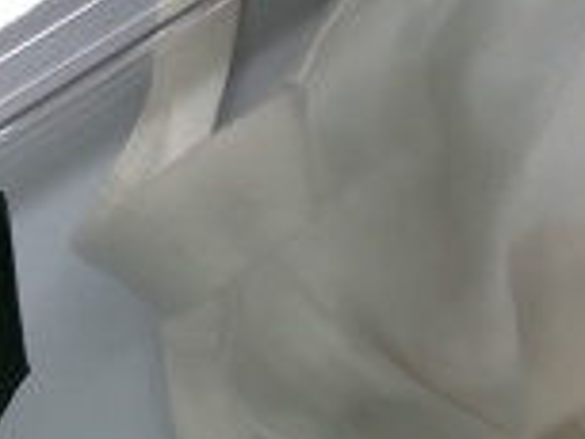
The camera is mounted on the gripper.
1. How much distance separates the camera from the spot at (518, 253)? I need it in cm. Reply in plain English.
Looks like 26.2 cm.
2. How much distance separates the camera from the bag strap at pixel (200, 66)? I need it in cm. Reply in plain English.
Looks like 23.4 cm.
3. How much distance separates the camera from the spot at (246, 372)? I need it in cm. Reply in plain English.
Looks like 18.5 cm.
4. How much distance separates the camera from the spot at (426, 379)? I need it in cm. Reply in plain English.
Looks like 21.6 cm.
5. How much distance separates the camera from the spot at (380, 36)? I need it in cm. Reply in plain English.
Looks like 21.7 cm.
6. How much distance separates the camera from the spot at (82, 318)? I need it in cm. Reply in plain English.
Looks like 24.5 cm.
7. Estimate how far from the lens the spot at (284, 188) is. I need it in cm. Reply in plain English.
15.0 cm from the camera.
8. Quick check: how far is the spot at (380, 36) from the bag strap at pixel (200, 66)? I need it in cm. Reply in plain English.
~5.2 cm
